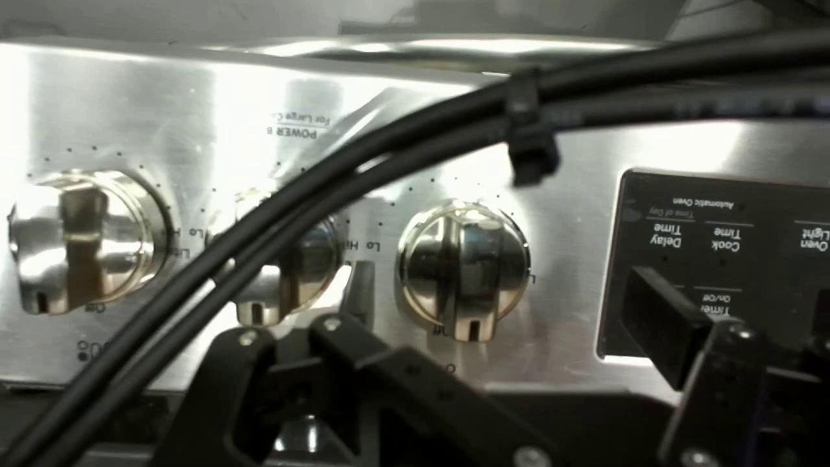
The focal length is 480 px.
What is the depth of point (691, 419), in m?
0.08
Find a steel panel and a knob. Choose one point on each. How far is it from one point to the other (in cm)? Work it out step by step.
Steel panel: at (564, 214), depth ≈ 19.4 cm
Knob: at (447, 272), depth ≈ 17.2 cm
Gap across the image ≈ 5.4 cm
Depth gap = 19.4 - 17.2 = 2.2 cm
Straight-line distance = sqrt(gap across the image^2 + depth gap^2) = sqrt(5.4^2 + 2.2^2) = 5.8 cm
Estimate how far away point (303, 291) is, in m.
0.17
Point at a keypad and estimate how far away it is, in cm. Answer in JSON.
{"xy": [687, 214], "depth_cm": 19.5}
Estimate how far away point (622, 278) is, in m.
0.20
